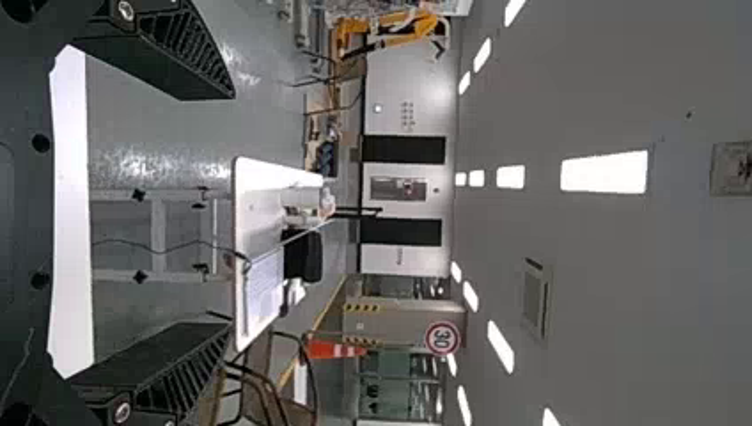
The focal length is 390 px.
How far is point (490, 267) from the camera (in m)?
6.219
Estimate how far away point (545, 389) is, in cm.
387.9
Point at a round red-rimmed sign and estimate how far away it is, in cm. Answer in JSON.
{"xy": [442, 332], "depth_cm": 490.8}
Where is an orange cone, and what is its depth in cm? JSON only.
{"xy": [325, 350], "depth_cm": 477.4}
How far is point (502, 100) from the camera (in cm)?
588.3
